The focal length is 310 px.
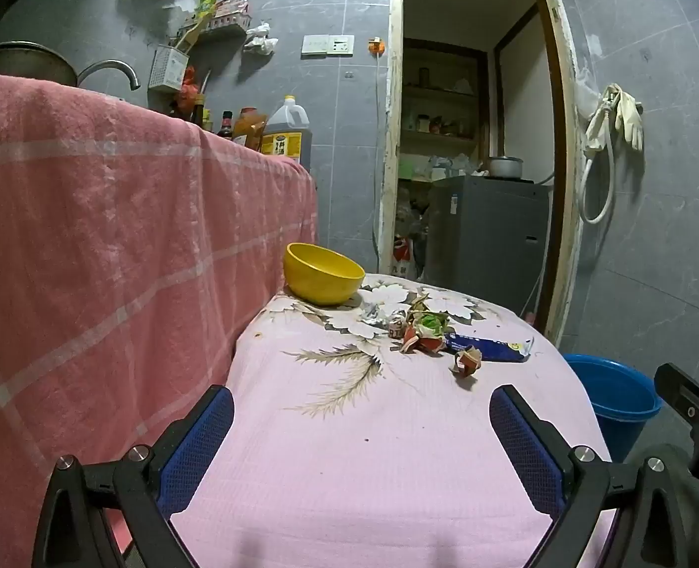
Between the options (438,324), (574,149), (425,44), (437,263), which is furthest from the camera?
(425,44)

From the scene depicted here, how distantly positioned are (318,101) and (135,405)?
3.136 feet

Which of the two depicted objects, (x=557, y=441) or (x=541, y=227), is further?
(x=541, y=227)

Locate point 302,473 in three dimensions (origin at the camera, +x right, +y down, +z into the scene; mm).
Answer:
(-33, 129, 179)

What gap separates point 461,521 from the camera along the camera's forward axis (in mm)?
139

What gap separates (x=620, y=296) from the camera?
0.744 meters

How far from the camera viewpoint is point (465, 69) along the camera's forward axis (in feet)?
6.015

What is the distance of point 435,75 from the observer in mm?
1880

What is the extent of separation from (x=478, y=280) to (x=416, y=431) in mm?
1241

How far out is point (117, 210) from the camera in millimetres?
147

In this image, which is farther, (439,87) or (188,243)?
(439,87)

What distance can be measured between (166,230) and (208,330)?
0.372 ft

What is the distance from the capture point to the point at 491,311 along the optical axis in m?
0.520

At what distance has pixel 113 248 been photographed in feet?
0.479

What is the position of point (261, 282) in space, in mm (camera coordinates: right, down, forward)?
(-133, -3, 447)

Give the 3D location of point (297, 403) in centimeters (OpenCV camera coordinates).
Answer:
(-4.6, 10.6, 25.4)

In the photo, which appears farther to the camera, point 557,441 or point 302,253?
point 302,253

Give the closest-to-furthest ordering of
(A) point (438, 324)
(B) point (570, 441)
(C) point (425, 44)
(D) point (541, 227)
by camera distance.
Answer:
(B) point (570, 441) → (A) point (438, 324) → (D) point (541, 227) → (C) point (425, 44)

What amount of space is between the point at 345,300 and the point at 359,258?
492mm

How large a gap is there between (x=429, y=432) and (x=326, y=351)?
15.1 centimetres

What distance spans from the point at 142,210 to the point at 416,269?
1826mm

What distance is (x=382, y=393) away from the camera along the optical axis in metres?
0.280

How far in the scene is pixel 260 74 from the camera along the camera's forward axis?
827 mm
